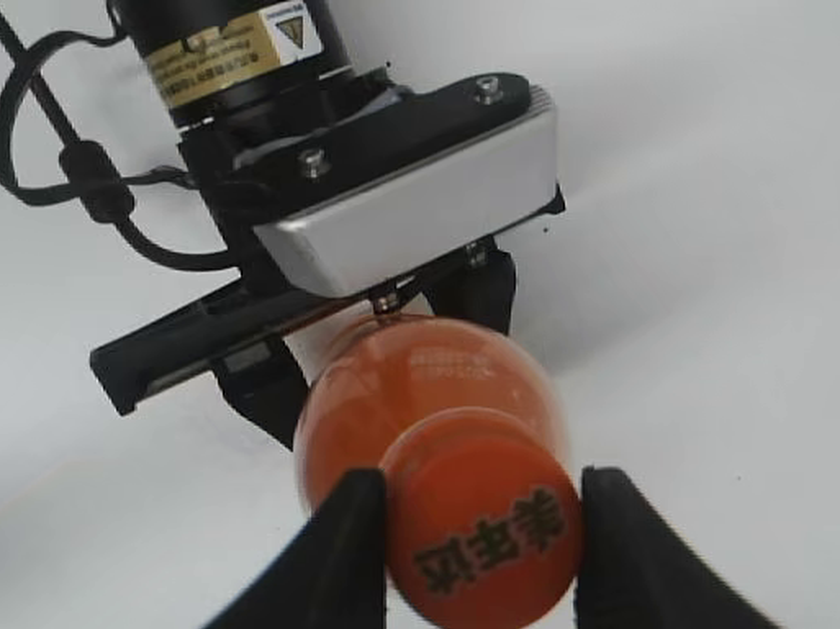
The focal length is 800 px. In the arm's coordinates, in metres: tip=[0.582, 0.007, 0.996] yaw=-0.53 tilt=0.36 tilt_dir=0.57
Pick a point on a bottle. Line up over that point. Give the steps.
Bottle: at (447, 451)
Going straight down, the gripper lands at: (487, 536)
Gap right in the image ≈ -0.006 m
Gap up in the image ≈ 0.015 m
Image right, in the arm's axes = (cos(yaw), sin(yaw)) = (cos(-0.53), sin(-0.53)) = (0.863, -0.506)
Image up, in the arm's axes = (-sin(yaw), cos(yaw)) = (0.506, 0.863)
Move = gap right × image right + gap up × image up = -0.006 × (0.863, -0.506) + 0.015 × (0.506, 0.863) = (0.002, 0.016) m
New position = tip + move = (0.582, 0.007) + (0.002, 0.016) = (0.584, 0.023) m
Distance to move = √(0.002² + 0.016²) = 0.016 m
Lined up before the move (within 0.02 m)? 0.016 < 0.02, so yes
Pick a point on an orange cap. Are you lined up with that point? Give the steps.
Orange cap: at (483, 506)
Going straight down, the gripper lands at: (487, 536)
Gap right in the image ≈ -0.002 m
Gap up in the image ≈ 0.008 m
Image right, in the arm's axes = (cos(yaw), sin(yaw)) = (cos(-0.53), sin(-0.53)) = (0.863, -0.506)
Image up, in the arm's axes = (-sin(yaw), cos(yaw)) = (0.506, 0.863)
Move = gap right × image right + gap up × image up = -0.002 × (0.863, -0.506) + 0.008 × (0.506, 0.863) = (0.002, 0.008) m
New position = tip + move = (0.582, 0.007) + (0.002, 0.008) = (0.584, 0.015) m
Distance to move = √(0.002² + 0.008²) = 0.008 m
Lined up (within 0.02 m)? 0.008 < 0.02, so yes
